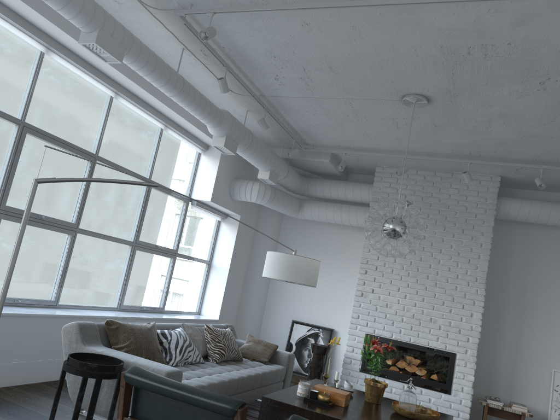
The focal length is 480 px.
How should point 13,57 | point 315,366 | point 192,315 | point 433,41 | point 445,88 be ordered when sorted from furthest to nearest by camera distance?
point 13,57, point 192,315, point 315,366, point 445,88, point 433,41

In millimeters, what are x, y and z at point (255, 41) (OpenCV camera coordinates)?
(-210, -1453, 4176)

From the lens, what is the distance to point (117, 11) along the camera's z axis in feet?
13.6

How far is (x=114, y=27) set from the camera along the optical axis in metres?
3.61

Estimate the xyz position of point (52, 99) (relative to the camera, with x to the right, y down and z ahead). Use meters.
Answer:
(-9.32, -4.53, 19.85)

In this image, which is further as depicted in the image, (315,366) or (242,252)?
(242,252)

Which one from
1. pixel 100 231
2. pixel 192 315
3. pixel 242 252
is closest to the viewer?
pixel 192 315

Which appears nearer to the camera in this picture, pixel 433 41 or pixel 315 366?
pixel 433 41

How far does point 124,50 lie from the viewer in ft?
12.3

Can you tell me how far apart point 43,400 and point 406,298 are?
449cm

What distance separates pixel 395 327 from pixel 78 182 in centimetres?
1785

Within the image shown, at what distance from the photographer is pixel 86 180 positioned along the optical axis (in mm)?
2922

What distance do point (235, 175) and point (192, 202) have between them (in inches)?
31.1

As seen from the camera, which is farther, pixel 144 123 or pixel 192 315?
pixel 144 123

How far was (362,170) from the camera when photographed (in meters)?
7.49

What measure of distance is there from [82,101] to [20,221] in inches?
738

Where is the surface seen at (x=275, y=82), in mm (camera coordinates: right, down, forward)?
(-47, -1297, 4926)

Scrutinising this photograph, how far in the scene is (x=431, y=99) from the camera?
4616mm

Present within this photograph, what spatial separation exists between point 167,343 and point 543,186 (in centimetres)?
446

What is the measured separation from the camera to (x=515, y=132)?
4964 millimetres

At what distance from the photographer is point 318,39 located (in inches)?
155

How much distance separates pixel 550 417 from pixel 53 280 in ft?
62.6

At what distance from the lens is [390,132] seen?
5660mm
